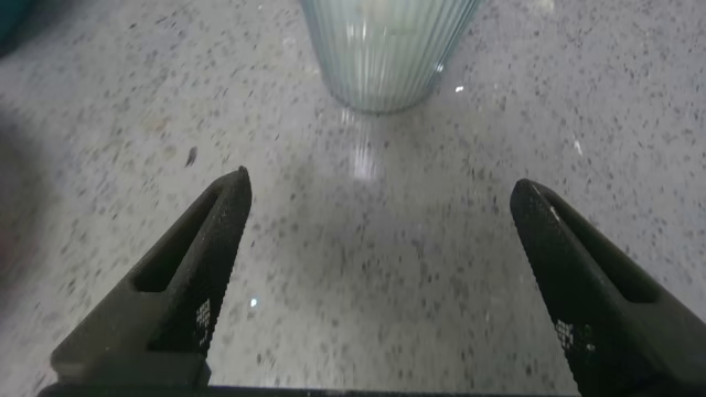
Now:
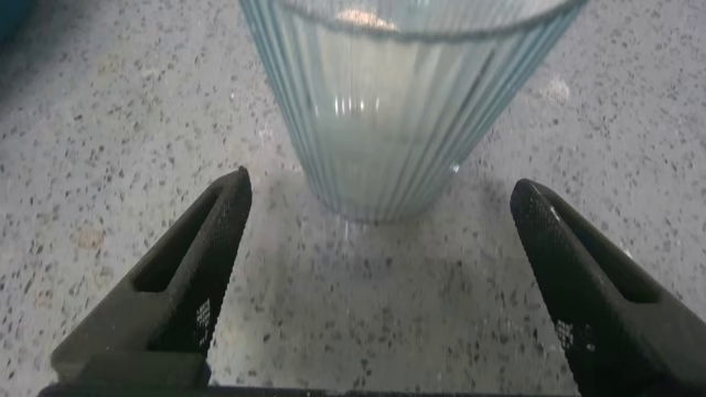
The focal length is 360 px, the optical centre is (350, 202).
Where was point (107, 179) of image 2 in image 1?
[162, 78]
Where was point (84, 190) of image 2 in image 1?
[145, 86]
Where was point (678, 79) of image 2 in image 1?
out of view
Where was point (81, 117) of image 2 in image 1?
[135, 25]
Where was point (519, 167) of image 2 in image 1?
[499, 72]
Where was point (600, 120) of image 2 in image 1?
[576, 33]
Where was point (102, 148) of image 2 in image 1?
[155, 52]
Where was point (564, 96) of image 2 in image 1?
[548, 11]
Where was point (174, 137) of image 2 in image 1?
[213, 43]
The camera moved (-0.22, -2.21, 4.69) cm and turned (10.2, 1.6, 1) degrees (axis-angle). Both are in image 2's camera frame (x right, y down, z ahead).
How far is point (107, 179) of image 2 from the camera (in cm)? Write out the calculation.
In image 1: (162, 78)
Lens distortion: small
Corrected for the turn = (162, 78) rotated by (-10.2, -1.6, -1) degrees = (156, 148)
Disparity in x = 156 - 107 = 49 px
Pixels from centre = 156 - 350 = -194 px
Depth = (focal length * move right - pixels from centre * move ahead) / disparity = (360 * (-0.22) - (-194) * 4.69) / 49 = (-79.2 - (-909.86)) / 49 = 830.66 / 49 = 17.0 cm
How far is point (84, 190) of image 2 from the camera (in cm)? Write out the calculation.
In image 1: (145, 86)
Lens distortion: small
Corrected for the turn = (145, 86) rotated by (-10.2, -1.6, -1) degrees = (138, 156)
Disparity in x = 138 - 84 = 54 px
Pixels from centre = 138 - 350 = -212 px
Depth = (focal length * move right - pixels from centre * move ahead) / disparity = (360 * (-0.22) - (-212) * 4.69) / 54 = (-79.2 - (-994.28)) / 54 = 915.08 / 54 = 16.9 cm
